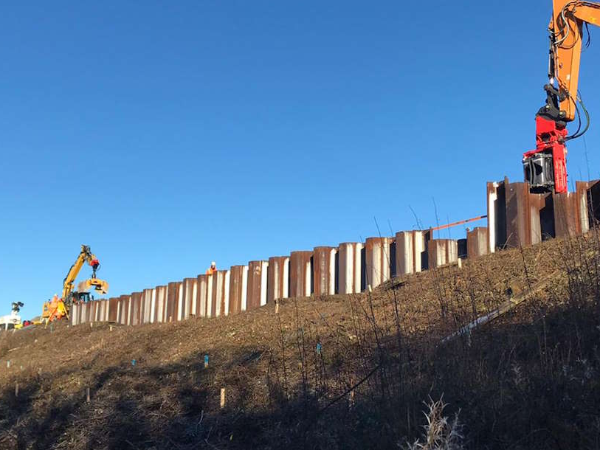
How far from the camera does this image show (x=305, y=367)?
814 cm

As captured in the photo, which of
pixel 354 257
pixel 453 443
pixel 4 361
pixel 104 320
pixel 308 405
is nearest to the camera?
pixel 453 443

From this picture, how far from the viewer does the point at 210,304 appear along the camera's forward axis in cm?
2286

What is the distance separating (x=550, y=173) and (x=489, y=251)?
111 inches

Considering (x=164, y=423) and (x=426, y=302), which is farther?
(x=426, y=302)

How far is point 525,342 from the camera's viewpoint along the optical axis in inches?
247

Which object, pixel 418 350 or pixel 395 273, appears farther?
pixel 395 273

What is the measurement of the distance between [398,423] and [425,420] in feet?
0.69

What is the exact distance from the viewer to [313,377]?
750 cm

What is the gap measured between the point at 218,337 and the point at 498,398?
28.5 feet

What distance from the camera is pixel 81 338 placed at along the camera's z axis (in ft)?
80.5

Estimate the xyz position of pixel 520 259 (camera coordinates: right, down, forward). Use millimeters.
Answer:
(3611, 563, 11449)

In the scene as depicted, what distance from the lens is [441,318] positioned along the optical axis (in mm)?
7008

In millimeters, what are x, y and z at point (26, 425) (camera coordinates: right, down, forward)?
(-3983, 2917, 10221)

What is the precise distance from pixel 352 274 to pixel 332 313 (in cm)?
445

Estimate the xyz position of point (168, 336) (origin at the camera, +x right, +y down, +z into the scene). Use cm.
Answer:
(-312, 264, 1666)

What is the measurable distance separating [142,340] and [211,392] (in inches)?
346

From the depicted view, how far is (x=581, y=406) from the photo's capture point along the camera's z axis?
478cm

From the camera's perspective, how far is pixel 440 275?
484 inches

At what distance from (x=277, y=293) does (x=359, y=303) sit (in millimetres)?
6568

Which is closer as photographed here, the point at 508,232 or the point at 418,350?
the point at 418,350

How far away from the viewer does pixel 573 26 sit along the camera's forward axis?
17.2 metres

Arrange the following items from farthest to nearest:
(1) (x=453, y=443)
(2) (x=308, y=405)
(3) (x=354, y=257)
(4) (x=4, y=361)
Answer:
(4) (x=4, y=361)
(3) (x=354, y=257)
(2) (x=308, y=405)
(1) (x=453, y=443)
